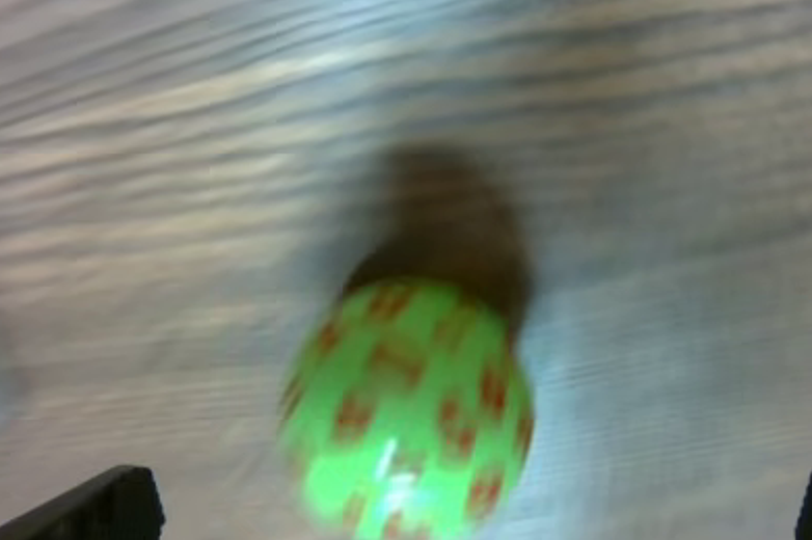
Under 100 millimetres from my fingertips to the green ball?
=> Yep
